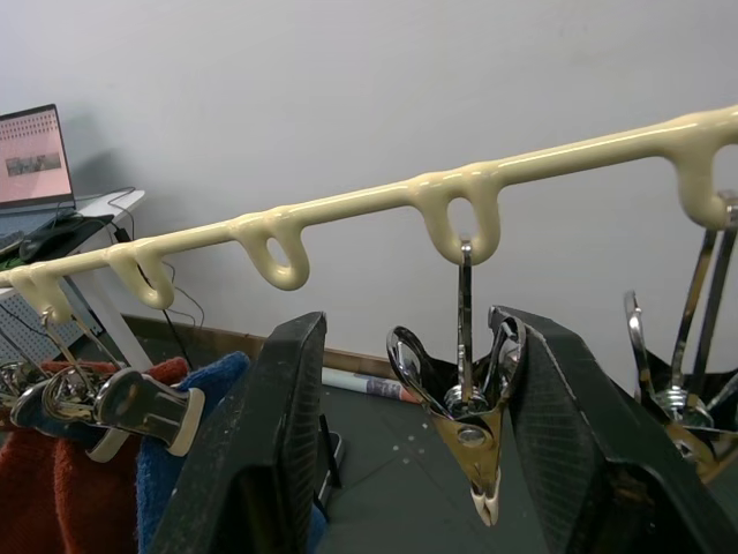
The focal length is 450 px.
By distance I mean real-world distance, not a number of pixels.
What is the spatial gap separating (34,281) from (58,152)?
42.15 inches

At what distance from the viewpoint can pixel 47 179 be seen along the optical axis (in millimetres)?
1026

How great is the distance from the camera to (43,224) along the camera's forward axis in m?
0.967

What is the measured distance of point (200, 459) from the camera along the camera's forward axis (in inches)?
2.43

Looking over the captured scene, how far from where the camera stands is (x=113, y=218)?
0.938 m

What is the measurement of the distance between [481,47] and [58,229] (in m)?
0.878

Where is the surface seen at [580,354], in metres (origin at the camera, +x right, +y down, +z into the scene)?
(0.036, 0.014, 0.076)

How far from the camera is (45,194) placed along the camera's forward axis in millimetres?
1034

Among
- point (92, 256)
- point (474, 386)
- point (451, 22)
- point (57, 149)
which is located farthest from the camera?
point (57, 149)

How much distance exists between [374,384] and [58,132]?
94.2 centimetres

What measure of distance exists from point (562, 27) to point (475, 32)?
4.92 inches

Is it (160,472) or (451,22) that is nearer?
(160,472)

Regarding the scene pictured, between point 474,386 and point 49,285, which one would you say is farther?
point 49,285

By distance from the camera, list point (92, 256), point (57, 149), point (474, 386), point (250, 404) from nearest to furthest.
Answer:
point (250, 404) < point (474, 386) < point (92, 256) < point (57, 149)

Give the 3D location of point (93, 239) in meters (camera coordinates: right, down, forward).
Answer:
(-0.563, -0.068, 0.918)

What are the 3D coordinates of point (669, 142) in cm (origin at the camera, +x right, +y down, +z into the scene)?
(6.1, -2.6, 9.0)

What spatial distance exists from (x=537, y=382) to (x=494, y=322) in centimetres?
2.0

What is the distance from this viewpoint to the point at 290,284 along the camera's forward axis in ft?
0.436

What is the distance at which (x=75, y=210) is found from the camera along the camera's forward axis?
100.2 cm

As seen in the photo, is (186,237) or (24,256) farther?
(24,256)

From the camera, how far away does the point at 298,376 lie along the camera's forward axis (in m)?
0.074

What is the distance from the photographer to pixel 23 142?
1.038 meters

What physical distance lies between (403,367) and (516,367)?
2.5 centimetres
